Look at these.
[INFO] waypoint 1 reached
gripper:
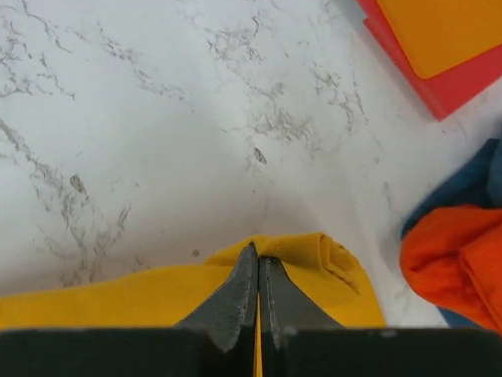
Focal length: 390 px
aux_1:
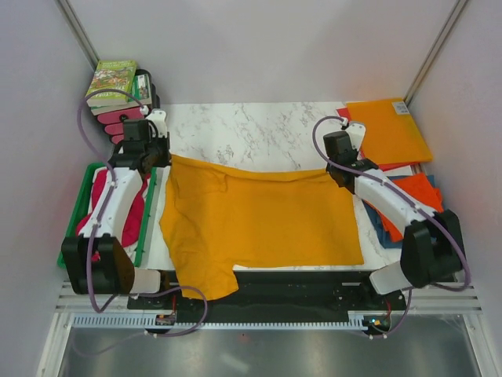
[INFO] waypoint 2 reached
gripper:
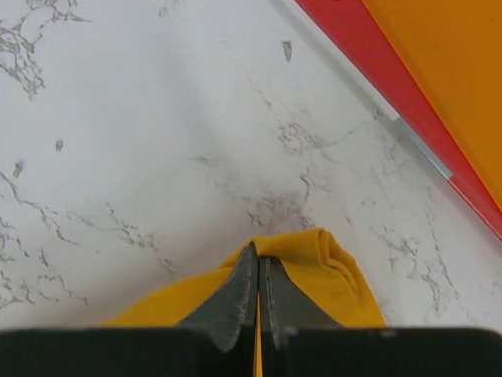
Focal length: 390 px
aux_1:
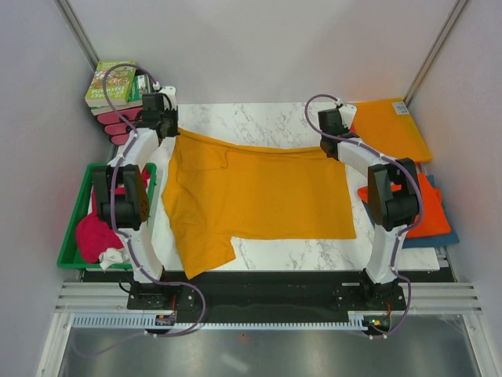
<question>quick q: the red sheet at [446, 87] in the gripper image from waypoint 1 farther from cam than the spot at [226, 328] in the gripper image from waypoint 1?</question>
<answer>yes</answer>
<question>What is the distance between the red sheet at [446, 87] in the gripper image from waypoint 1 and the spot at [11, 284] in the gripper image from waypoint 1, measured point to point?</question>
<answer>12.8 inches</answer>
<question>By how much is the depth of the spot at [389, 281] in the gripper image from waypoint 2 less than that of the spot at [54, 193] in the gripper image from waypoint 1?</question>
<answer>2.4 inches</answer>
